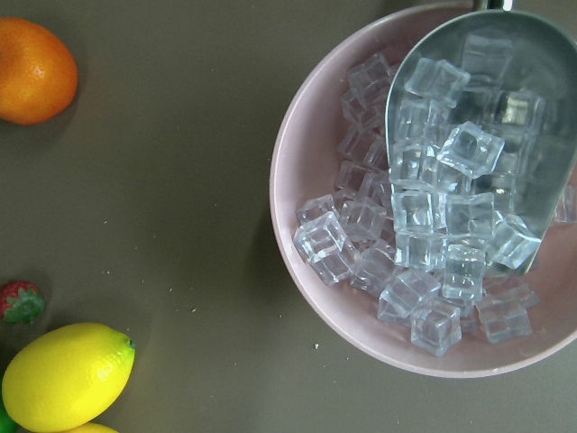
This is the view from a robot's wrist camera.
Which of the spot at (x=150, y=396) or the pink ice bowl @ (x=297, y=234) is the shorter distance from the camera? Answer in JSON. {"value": "pink ice bowl @ (x=297, y=234)"}
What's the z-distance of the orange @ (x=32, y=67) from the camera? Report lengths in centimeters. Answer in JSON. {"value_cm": 28}
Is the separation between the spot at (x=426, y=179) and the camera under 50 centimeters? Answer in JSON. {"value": true}
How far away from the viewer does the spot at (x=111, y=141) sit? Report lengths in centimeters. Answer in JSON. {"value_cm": 33}
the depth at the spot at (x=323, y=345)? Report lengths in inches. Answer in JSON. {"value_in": 13}
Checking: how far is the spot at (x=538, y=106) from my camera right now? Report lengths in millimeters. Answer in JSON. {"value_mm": 225}
